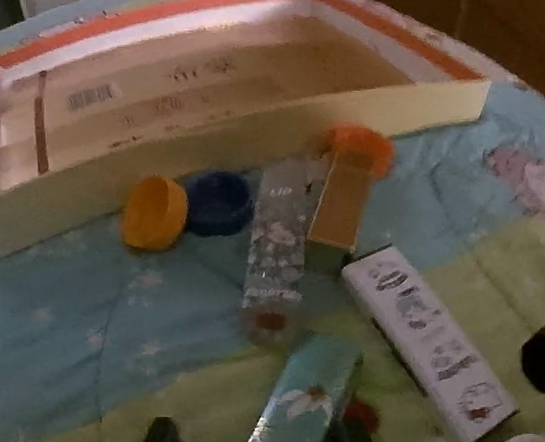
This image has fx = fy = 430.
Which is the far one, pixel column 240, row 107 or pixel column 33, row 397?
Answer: Pixel column 240, row 107 is deeper.
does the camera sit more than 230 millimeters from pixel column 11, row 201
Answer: no
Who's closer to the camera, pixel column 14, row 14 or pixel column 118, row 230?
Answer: Pixel column 118, row 230 is closer to the camera.
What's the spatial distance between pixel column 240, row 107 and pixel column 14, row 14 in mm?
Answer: 1651 millimeters or so.
